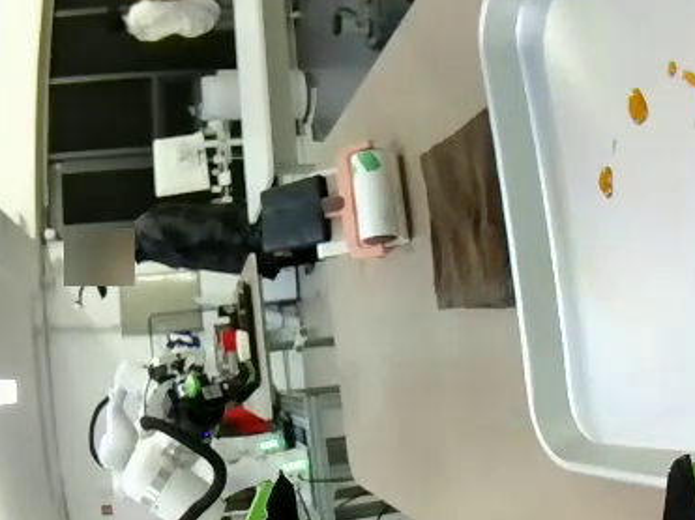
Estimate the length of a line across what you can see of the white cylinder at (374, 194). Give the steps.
True size ≈ 10.6 cm
Edges: (370, 149), (380, 242)
Apparent size = √((380 − 370)² + (242 − 149)²) = 94 px
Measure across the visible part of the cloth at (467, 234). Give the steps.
True size ≈ 15.7 cm
Edges: (456, 132), (476, 307)
Apparent size = √((476 − 456)² + (307 − 132)²) = 176 px
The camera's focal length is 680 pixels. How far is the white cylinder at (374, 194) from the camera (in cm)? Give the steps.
Distance = focal length × true size ÷ apparent size = 680 × 10.6 ÷ 94 = 76.7 cm
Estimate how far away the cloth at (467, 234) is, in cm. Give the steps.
Distance = focal length × true size ÷ apparent size = 680 × 15.7 ÷ 176 = 60.7 cm
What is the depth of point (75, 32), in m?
6.014
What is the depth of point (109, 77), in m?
6.118
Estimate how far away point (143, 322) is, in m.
5.964
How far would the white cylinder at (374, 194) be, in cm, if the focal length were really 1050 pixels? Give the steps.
Distance = focal length × true size ÷ apparent size = 1050 × 10.6 ÷ 94 = 118.4 cm
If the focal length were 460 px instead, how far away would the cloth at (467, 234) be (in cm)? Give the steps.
Distance = focal length × true size ÷ apparent size = 460 × 15.7 ÷ 176 = 41.0 cm
